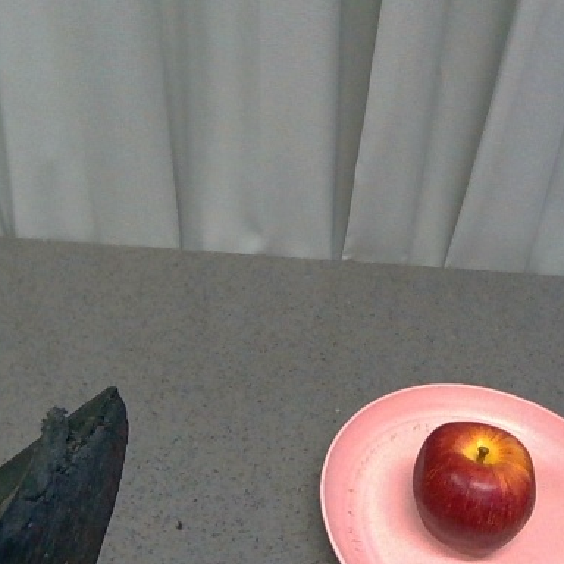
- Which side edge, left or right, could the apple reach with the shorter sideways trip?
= right
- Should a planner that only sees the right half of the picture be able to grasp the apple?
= yes
